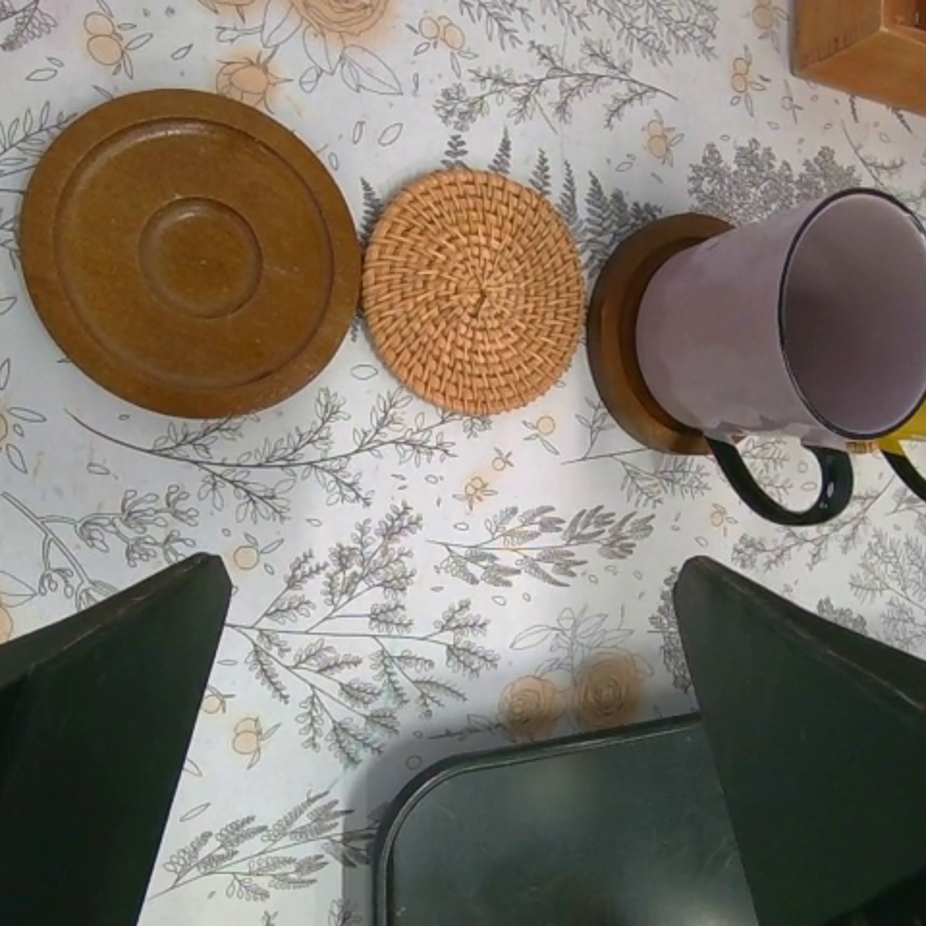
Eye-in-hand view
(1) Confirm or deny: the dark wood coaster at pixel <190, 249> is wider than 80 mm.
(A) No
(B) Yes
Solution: (B)
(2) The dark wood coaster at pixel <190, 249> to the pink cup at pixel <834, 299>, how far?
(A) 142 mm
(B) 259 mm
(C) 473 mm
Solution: (B)
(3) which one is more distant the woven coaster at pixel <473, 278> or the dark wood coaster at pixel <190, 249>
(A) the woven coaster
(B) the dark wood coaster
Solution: (A)
